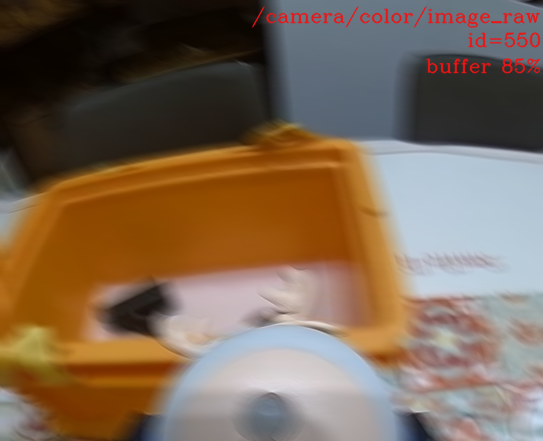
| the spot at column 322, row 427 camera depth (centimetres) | 8 |
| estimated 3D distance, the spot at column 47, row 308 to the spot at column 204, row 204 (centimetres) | 17 |
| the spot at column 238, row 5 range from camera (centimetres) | 120 |
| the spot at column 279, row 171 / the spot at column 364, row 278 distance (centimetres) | 13 |
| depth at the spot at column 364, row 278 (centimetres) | 22 |
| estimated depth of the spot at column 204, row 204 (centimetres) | 34 |
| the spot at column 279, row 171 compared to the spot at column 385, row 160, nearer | spot at column 279, row 171 |
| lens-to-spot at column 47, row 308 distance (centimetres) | 30 |
